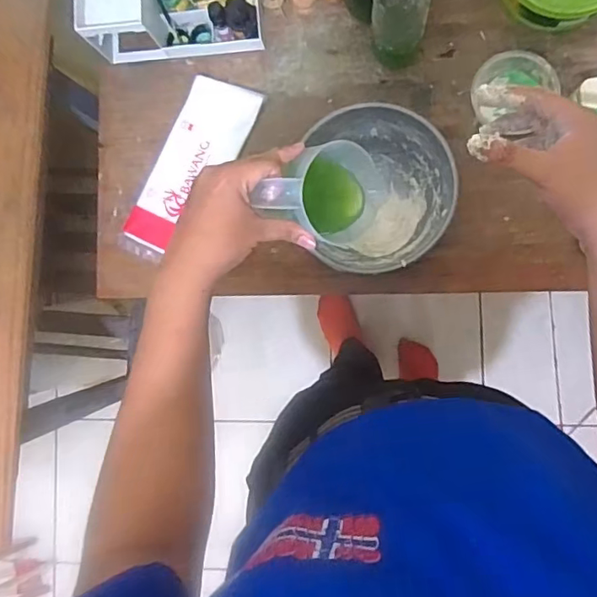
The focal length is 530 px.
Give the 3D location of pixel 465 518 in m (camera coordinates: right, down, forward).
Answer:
(0.092, 0.120, 0.301)

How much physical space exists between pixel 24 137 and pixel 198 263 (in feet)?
1.340

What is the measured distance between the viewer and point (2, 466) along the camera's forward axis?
2.262ft

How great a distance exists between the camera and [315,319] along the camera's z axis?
4.703 feet

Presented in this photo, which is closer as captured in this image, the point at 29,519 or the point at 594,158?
the point at 594,158

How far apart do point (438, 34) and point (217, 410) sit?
1099mm

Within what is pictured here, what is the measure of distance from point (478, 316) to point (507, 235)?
753 millimetres

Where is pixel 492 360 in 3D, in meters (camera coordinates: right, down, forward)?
(0.506, 0.158, 1.395)

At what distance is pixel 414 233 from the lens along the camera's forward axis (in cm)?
69.2

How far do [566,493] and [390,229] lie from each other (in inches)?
17.33

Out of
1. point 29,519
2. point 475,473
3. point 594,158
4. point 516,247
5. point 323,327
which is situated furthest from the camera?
point 29,519

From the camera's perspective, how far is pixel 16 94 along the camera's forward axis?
694 mm

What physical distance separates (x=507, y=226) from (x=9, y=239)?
0.642m

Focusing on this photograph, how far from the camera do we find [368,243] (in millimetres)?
704

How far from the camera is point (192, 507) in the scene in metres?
0.428

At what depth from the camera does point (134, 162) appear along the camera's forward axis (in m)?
0.749

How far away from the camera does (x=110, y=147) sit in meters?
0.749

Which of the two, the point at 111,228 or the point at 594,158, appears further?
the point at 111,228

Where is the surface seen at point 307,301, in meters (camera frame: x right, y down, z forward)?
(0.024, 0.005, 1.426)

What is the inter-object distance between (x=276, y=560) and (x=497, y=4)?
0.714 m

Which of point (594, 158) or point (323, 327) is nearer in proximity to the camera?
point (594, 158)

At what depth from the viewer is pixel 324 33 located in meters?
0.719

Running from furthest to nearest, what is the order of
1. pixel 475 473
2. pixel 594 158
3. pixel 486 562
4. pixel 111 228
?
pixel 111 228 > pixel 594 158 > pixel 475 473 > pixel 486 562
